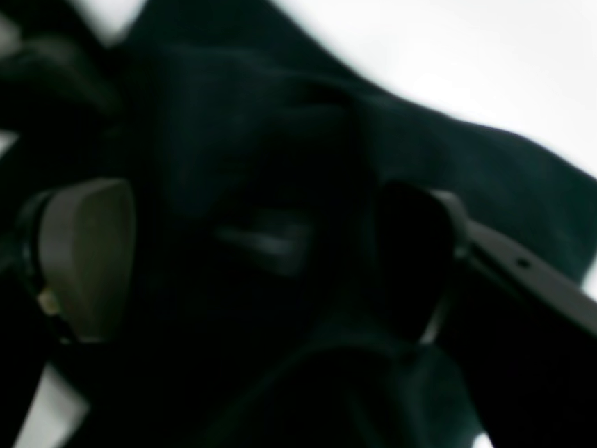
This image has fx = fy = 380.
### Is the surface at [105, 17] further back in the scene than the surface at [140, 40]?
yes

### Kindly provide the distance between the surface at [77, 296] and the surface at [592, 100]. Tell me briefly.
roughly 28.3cm

### Which object lies further away from the lens, the surface at [77, 296] or the surface at [537, 118]? Answer in a sentence.
The surface at [537, 118] is further.

### Check whether the distance from the camera to the surface at [592, 100] exceeds 20cm.
yes

### For the log: distance between the surface at [105, 17] and the surface at [140, 40]? Tell me briefly.
Roughly 5.4cm in a straight line.

### Need the farther of the surface at [587, 220] and the surface at [560, 150] from the camera. Answer in a sentence.
The more distant is the surface at [560, 150].

